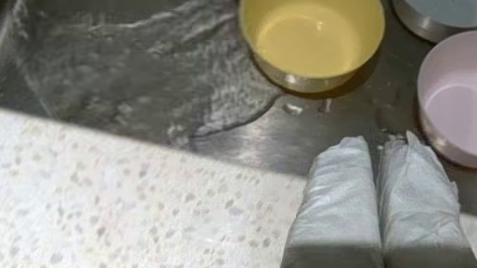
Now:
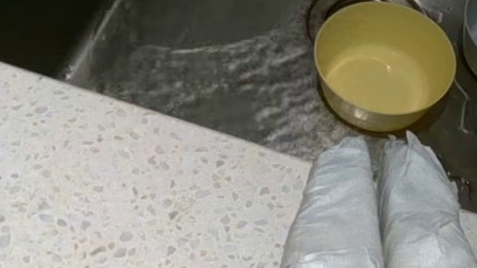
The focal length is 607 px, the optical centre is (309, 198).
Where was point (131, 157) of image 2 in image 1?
[52, 176]
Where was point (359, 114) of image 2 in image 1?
[293, 79]
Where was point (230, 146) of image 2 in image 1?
[151, 156]
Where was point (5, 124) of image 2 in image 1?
out of view
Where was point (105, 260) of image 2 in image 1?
out of view
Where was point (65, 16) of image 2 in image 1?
out of view
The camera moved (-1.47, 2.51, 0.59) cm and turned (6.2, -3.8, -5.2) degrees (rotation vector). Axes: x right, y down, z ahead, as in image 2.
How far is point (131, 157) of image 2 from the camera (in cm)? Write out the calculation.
Same point in image 1: (52, 176)
Lens distortion: small
Without the rotation = (52, 176) rotated by (-6.2, 3.8, 5.2) degrees = (98, 221)
Disparity in y = 221 − 157 = 64 px
Pixels from centre = 221 − 198 = 23 px
Depth = (focal length × move down − pixels from centre × move ahead) ÷ disparity = (607 × 2.51 − 23 × 0.59) ÷ 64 = (1523.57 − 13.57) ÷ 64 = 1510 ÷ 64 = 23.6 cm
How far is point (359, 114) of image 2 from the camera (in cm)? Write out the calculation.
Same point in image 1: (293, 79)
Lens distortion: small
Without the rotation = (293, 79) rotated by (-6.2, 3.8, 5.2) degrees = (341, 147)
Disparity in y = 147 − 114 = 33 px
Pixels from centre = 147 − 198 = -51 px
Depth = (focal length × move down − pixels from centre × move ahead) ÷ disparity = (607 × 2.51 − (-51) × 0.59) ÷ 33 = (1523.57 − (-30.09)) ÷ 33 = 1553.66 ÷ 33 = 47.1 cm
